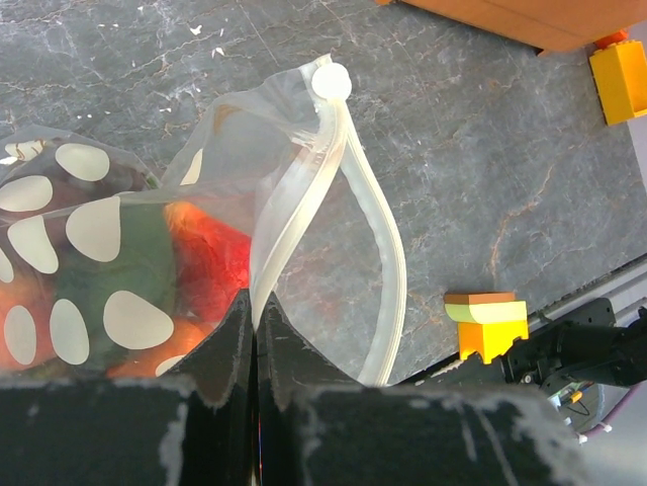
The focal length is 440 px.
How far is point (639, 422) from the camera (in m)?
0.542
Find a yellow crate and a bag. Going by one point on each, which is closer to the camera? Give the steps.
Yellow crate: pixel (619, 63), depth ~ 56.1 cm
Bag: pixel (57, 321), depth ~ 20.2 cm
Compare the depths: 20.2 < 56.1
Answer: bag
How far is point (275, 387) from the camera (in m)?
0.072
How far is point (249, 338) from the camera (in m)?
0.102
